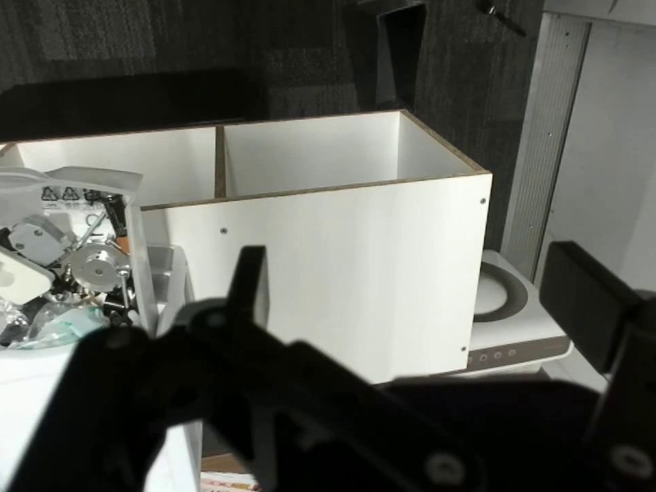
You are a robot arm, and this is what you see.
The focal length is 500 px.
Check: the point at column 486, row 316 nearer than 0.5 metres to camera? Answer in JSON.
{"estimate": false}
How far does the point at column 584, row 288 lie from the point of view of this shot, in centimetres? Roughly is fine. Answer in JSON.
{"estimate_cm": 13}
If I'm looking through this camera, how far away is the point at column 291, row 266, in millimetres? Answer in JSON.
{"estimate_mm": 573}
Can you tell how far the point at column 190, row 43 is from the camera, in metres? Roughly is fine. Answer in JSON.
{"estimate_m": 1.17}
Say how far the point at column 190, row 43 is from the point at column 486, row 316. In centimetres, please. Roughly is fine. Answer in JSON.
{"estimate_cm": 95}
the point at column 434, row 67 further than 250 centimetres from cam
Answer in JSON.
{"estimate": false}
